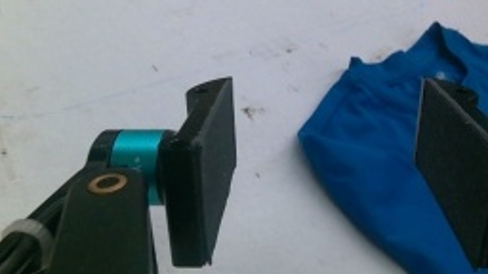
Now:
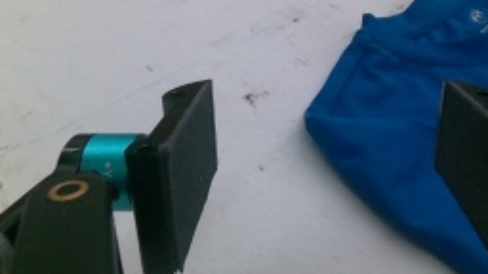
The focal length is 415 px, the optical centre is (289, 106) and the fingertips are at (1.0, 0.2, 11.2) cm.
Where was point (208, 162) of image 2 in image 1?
[230, 159]
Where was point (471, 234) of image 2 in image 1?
[440, 242]
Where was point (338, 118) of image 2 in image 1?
[331, 140]
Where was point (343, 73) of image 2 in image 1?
[332, 104]
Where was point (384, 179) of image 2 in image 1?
[368, 198]
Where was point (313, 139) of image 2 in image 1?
[305, 156]
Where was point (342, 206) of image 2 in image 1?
[327, 217]
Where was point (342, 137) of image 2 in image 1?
[335, 157]
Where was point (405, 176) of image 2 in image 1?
[385, 196]
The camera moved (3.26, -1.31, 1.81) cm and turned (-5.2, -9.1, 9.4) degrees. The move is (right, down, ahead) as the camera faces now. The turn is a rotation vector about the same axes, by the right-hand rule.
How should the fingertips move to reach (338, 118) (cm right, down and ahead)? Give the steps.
In image 1: (331, 140)
Lens distortion: small
With the camera's turn undone = (331, 140) rotated by (5.2, 9.1, -9.4) degrees = (401, 90)
Parallax in x = 401 − 338 = 63 px
Pixels from centre = 401 − 289 = 112 px
Depth = (focal length × move right − pixels from centre × move ahead) ÷ parallax = (415 × 3.26 − 112 × 1.81) ÷ 63 = (1352.9 − 202.72) ÷ 63 = 1150.18 ÷ 63 = 18.3 cm
Right of the camera = (x − centre x) × depth ÷ focal length = (338 − 289) × 18.3 ÷ 415 = 2.2 cm
Down from the camera = (y − centre y) × depth ÷ focal length = (118 − 106) × 18.3 ÷ 415 = 0.5 cm
Offset = (right, down, depth) − fingertips = (2.2, 0.5, 18.3) − (1.0, 0.2, 11.2) = (1.2, 0.3, 7.1) cm
Between the fingers? no
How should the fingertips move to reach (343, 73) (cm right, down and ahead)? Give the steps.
In image 1: (332, 104)
Lens distortion: small
With the camera's turn undone = (332, 104) rotated by (5.2, 9.1, -9.4) degrees = (396, 53)
Parallax in x = 396 − 343 = 53 px
Pixels from centre = 396 − 289 = 107 px
Depth = (focal length × move right − pixels from centre × move ahead) ÷ parallax = (415 × 3.26 − 107 × 1.81) ÷ 53 = (1352.9 − 193.67) ÷ 53 = 1159.23 ÷ 53 = 21.9 cm
Right of the camera = (x − centre x) × depth ÷ focal length = (343 − 289) × 21.9 ÷ 415 = 2.8 cm
Down from the camera = (y − centre y) × depth ÷ focal length = (73 − 106) × 21.9 ÷ 415 = -1.7 cm
Offset = (right, down, depth) − fingertips = (2.8, -1.7, 21.9) − (1.0, 0.2, 11.2) = (1.8, -1.9, 10.7) cm
Between the fingers? no
